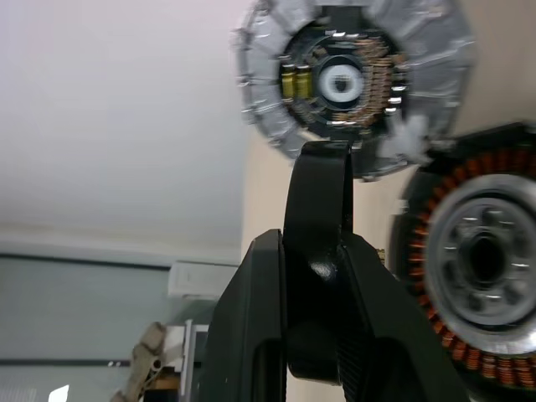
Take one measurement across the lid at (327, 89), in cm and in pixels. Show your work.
Real size ~ 8.4 cm
Endpoints: (241, 89), (462, 89)
Size in the image = 462 - 241 = 221 px
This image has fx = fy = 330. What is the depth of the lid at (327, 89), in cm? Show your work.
Depth = focal length * real size / size in the image = 330 * 8.4 / 221 = 12.5 cm
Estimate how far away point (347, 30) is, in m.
0.12
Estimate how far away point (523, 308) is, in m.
0.10
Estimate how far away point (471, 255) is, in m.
0.12
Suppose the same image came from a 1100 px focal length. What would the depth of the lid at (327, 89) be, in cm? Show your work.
Depth = focal length * real size / size in the image = 1100 * 8.4 / 221 = 41.8 cm
